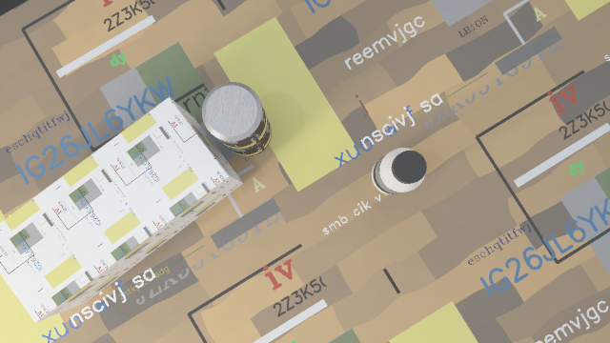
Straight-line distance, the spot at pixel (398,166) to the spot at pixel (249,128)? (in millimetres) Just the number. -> 139
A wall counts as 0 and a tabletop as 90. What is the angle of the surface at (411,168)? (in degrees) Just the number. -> 90
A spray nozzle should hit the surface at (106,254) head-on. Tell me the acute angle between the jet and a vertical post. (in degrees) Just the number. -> 0
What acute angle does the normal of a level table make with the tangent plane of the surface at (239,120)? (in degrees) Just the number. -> 90
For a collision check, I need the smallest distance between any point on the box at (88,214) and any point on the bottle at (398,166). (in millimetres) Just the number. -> 142
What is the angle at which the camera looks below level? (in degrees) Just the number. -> 86
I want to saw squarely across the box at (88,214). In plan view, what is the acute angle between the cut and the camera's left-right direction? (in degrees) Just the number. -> 54
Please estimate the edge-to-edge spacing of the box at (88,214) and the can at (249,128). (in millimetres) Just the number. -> 11
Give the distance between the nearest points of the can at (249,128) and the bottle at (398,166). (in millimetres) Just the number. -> 118
